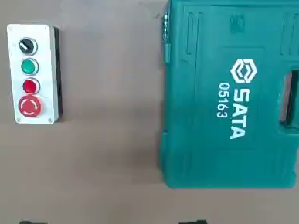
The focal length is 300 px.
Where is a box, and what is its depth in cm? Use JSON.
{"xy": [34, 74], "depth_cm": 50.7}
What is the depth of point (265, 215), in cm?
66.4
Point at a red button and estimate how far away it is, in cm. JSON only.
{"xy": [29, 106], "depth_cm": 50.8}
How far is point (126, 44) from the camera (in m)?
0.562
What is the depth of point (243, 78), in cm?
50.5
